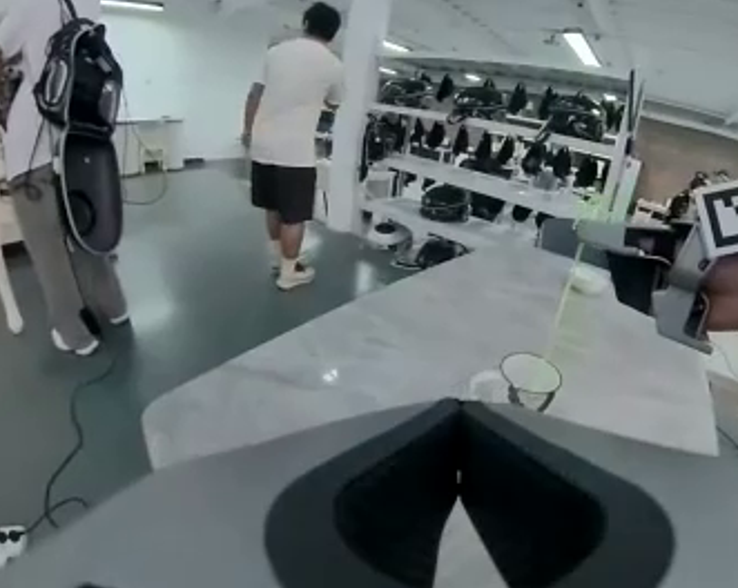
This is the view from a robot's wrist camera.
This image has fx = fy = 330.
what depth is the spot at pixel (386,234) at
I need it in m. 2.73 metres
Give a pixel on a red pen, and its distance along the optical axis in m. I can't tell, because I don't see any red pen.
Give a pixel on any cup, and its distance along the optical axis in m. (531,384), 0.35 metres
